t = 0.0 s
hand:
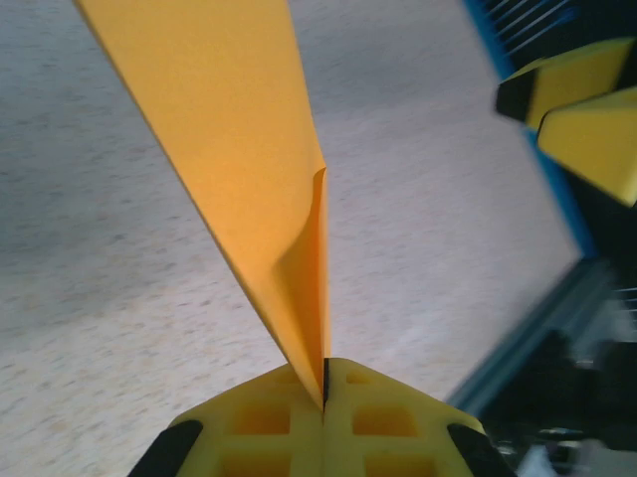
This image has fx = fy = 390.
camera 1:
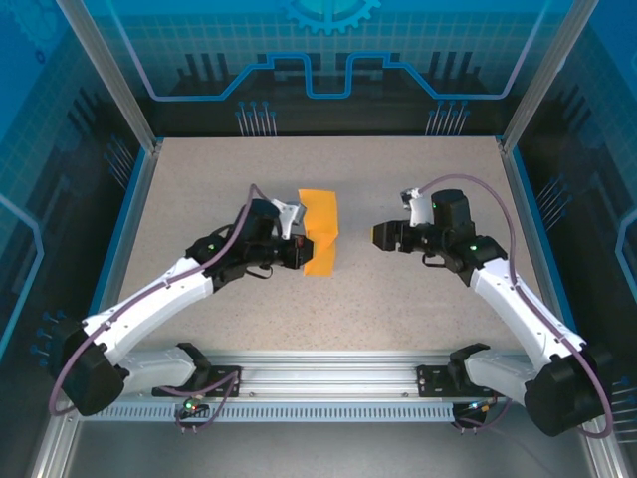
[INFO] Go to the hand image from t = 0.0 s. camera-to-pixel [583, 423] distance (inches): 14.4
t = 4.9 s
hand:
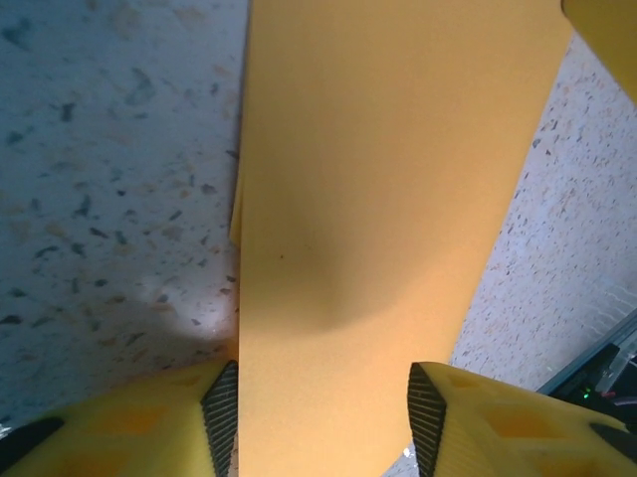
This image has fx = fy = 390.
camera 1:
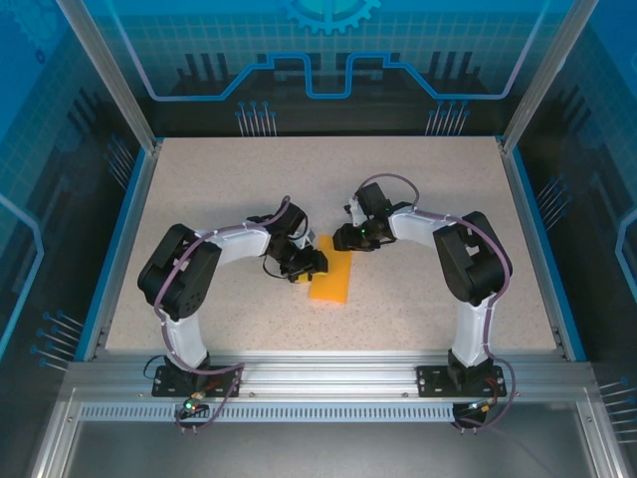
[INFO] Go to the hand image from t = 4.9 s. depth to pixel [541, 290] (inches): 8.1
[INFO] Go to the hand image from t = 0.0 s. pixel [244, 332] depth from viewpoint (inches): 11.4
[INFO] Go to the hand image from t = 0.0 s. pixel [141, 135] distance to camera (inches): 11.2
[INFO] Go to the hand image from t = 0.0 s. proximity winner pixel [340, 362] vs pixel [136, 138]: pixel [340, 362]
